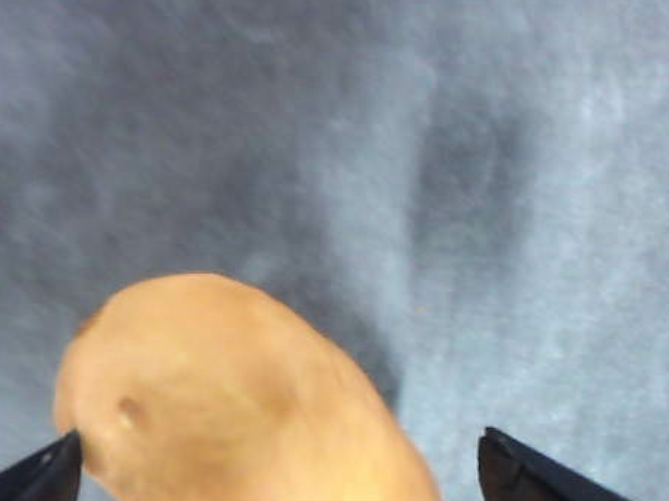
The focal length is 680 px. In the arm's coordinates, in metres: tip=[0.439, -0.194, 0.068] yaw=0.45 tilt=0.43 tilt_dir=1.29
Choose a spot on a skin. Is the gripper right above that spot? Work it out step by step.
Skin: at (249, 465)
Going straight down, the gripper lands at: (281, 453)
Gap right in the image ≈ -0.008 m
Gap up in the image ≈ -0.001 m
Image right, in the arm's axes = (cos(yaw), sin(yaw)) = (cos(0.45), sin(0.45)) = (0.900, 0.435)
Image up, in the arm's axes = (-sin(yaw), cos(yaw)) = (-0.435, 0.900)
Move = gap right × image right + gap up × image up = -0.008 × (0.900, 0.435) + (-0.001) × (-0.435, 0.900) = (-0.007, -0.004) m
Goal = tip + move = (0.439, -0.194) + (-0.007, -0.004) = (0.432, -0.198) m
Length of the move = √((-0.007)² + (-0.004)²) = 0.008 m
Lined up (within 0.02 m)? 0.008 < 0.02, so yes
